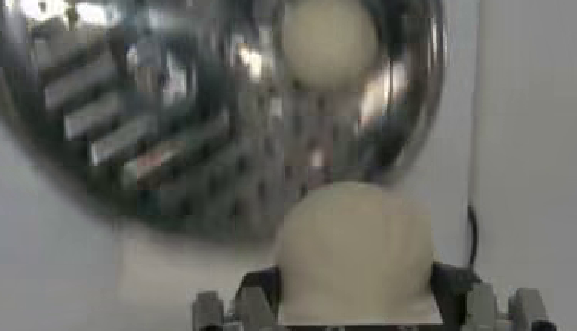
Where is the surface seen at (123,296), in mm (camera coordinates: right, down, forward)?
(-148, 119, 474)

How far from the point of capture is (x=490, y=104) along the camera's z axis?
2.079 feet

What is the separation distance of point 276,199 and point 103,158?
12.2cm

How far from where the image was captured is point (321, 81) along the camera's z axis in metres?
0.372

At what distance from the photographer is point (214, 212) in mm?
362

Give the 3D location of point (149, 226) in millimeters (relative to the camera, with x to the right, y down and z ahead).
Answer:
(-90, 40, 343)

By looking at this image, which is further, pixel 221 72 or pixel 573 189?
pixel 573 189

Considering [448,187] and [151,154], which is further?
[448,187]

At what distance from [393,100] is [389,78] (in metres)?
0.018

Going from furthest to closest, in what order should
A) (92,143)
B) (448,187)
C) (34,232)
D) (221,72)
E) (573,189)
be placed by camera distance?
(573,189)
(448,187)
(34,232)
(221,72)
(92,143)

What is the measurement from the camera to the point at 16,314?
0.449 m

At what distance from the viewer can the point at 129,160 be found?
348 mm

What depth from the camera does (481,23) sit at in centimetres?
65.3

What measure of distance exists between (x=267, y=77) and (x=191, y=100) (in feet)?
0.198

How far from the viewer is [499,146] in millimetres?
628

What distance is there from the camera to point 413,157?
0.342 metres

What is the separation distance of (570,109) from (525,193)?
0.149m

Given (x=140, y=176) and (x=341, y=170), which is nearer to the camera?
(x=140, y=176)

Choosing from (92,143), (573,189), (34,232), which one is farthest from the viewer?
(573,189)

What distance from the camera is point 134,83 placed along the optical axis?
14.01 inches

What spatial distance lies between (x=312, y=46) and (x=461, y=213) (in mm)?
338

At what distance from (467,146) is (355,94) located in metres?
0.280

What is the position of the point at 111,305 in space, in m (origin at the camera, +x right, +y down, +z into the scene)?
(-0.158, 0.126, 0.472)
